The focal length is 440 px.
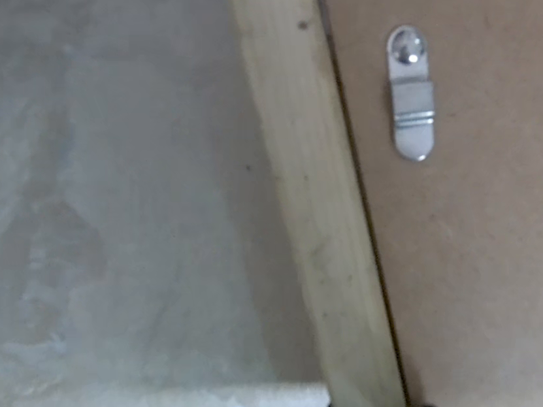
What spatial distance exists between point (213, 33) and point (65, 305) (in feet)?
0.224

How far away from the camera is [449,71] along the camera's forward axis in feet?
0.265

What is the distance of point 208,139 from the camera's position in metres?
0.102

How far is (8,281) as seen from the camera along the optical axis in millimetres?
118

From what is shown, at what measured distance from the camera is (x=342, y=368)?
0.292ft

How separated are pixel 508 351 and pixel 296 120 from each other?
0.217 ft

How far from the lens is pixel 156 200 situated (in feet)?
0.352

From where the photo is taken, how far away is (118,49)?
101 mm

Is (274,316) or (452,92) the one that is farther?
(274,316)

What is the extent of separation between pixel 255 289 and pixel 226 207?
0.064 ft

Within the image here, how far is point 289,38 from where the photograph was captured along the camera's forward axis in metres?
0.080

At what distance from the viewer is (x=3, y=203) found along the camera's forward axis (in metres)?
0.114

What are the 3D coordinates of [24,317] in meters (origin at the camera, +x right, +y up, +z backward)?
(-0.055, -0.024, -0.120)

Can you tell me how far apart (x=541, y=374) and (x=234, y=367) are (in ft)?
0.238

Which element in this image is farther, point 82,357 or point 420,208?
point 82,357

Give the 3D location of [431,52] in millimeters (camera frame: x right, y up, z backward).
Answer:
(31, 28, -81)

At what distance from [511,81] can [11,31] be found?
0.337 feet

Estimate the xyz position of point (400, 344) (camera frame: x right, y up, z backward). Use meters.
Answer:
(0.029, -0.029, -0.094)

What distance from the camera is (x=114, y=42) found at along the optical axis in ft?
0.331

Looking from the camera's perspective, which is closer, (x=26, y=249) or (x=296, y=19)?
(x=296, y=19)

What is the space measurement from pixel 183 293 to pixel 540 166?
3.33 inches
